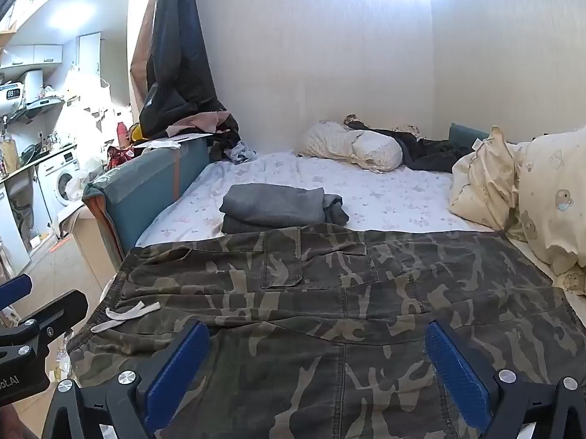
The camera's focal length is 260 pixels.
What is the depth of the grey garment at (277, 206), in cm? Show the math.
True size ~ 30.7 cm
Opposite edges: (222, 202), (344, 212)
Size in the image = sqrt((344 - 222)**2 + (212 - 202)**2) = 122 px
Depth = focal length * true size / size in the image = 260 * 30.7 / 122 = 65.4 cm
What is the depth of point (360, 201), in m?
0.802
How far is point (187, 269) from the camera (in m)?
0.502
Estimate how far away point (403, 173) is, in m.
1.103
